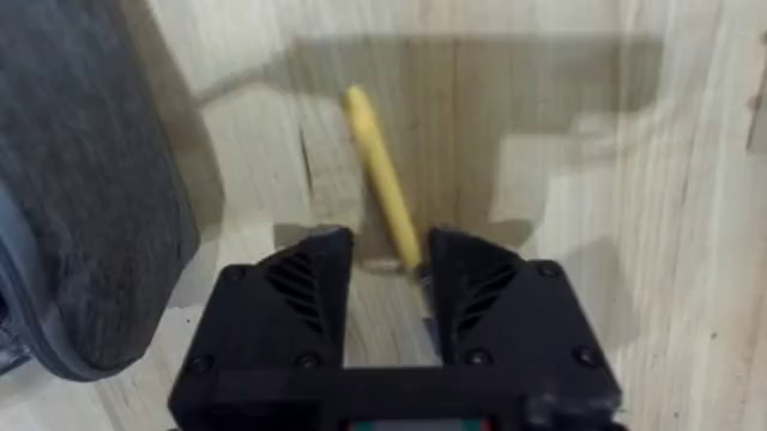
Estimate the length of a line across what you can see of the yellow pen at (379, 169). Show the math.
Physical size: about 8.9 cm
Opposite edges: (350, 86), (415, 269)
Size in the image = sqrt((415 - 350)^2 + (269 - 86)^2) = 194 px
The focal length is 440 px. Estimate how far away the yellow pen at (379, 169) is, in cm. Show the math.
Distance = focal length * physical size / size in the image = 440 * 8.9 / 194 = 20.2 cm
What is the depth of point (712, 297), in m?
0.221
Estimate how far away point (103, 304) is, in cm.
13.5
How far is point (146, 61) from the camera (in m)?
0.178
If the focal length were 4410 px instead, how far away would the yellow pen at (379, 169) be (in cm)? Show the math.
Distance = focal length * physical size / size in the image = 4410 * 8.9 / 194 = 202.3 cm
